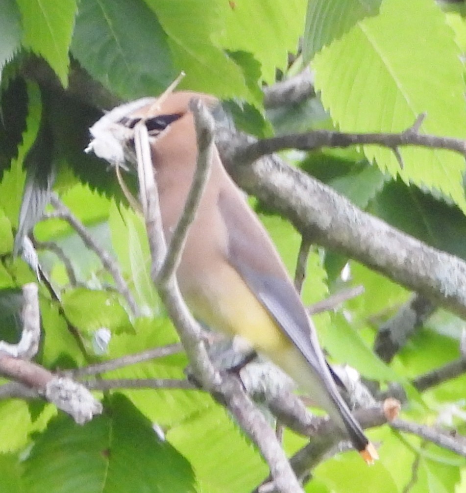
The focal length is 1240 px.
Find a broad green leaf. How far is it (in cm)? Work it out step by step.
Location: (134, 256)
Edges: (113, 201), (152, 314)
Apparent size = √((152 - 113)² + (314 - 201)²) = 120 px
Physical size ≈ 4.9 cm
Distance from the camera = focal length × physical size / apparent size = 1240 × 4.9 / 120 = 50.6 cm
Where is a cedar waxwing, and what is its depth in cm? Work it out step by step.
Location: (229, 254)
Edges: (132, 103), (368, 461)
Apparent size = √((368 - 132)² + (461 - 103)²) = 429 px
Physical size ≈ 15.0 cm
Distance from the camera = focal length × physical size / apparent size = 1240 × 15.0 / 429 = 43.4 cm
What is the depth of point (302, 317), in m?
0.425
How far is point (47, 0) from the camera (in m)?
0.377
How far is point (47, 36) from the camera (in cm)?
38.2
